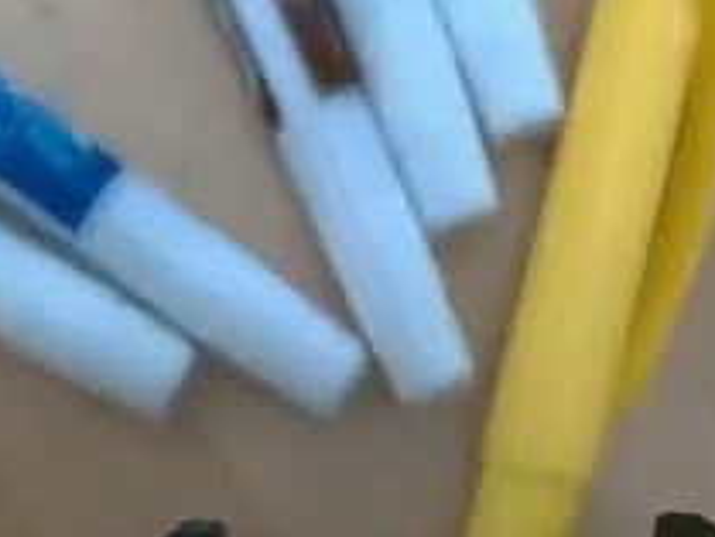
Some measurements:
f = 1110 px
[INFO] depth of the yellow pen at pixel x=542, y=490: 10.7 cm.
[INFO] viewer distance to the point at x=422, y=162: 11.0 cm.
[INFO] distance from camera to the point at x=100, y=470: 11.0 cm.
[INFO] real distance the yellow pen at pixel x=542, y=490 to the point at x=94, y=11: 6.7 cm.
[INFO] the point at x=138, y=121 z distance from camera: 11.5 cm.
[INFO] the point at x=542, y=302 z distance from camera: 10.9 cm.
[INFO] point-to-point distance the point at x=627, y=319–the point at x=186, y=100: 5.0 cm.
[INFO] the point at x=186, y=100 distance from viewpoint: 11.6 cm.
